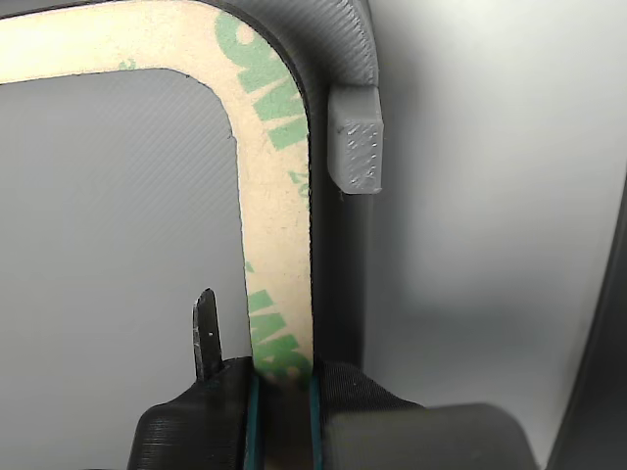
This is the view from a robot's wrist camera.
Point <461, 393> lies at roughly 0.220 meters from the camera.
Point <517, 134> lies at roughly 0.173 meters from the camera.
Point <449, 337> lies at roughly 0.207 meters from the camera.
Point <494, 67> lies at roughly 0.163 meters from the camera.
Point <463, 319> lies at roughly 0.204 meters from the camera.
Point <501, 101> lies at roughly 0.168 meters from the camera.
